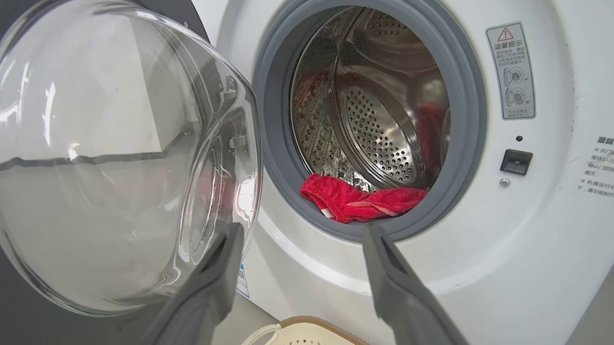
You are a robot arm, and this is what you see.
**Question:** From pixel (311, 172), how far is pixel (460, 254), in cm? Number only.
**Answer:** 28.3

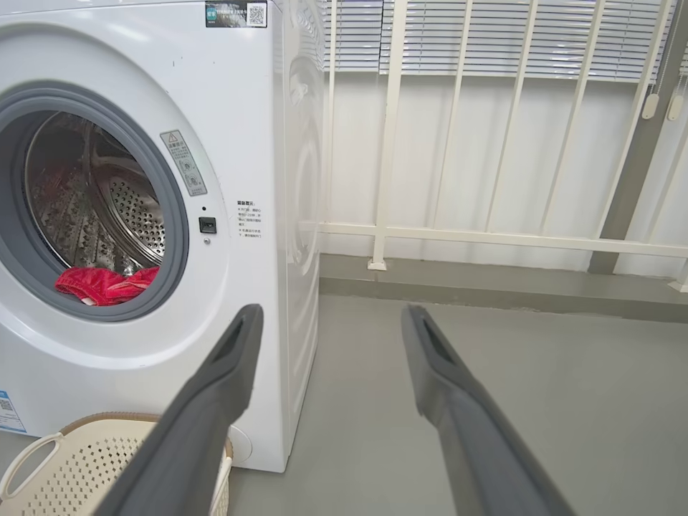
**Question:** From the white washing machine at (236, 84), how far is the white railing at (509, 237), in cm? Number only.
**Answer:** 113.7

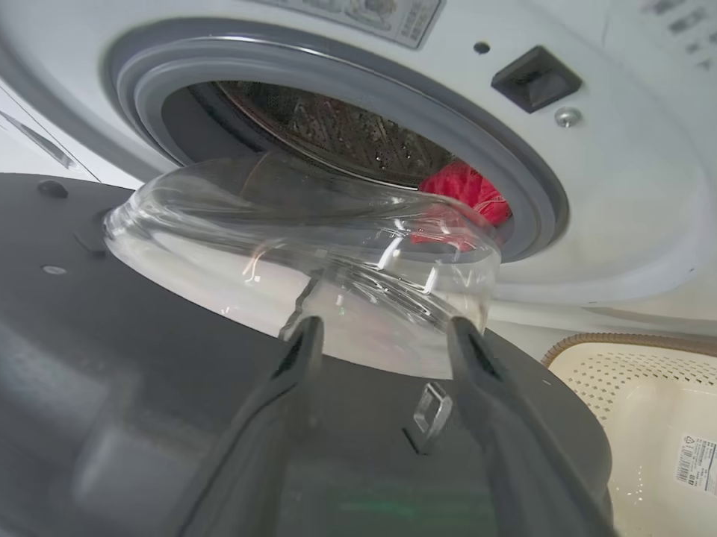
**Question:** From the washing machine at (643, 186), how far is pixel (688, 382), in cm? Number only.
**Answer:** 37.9

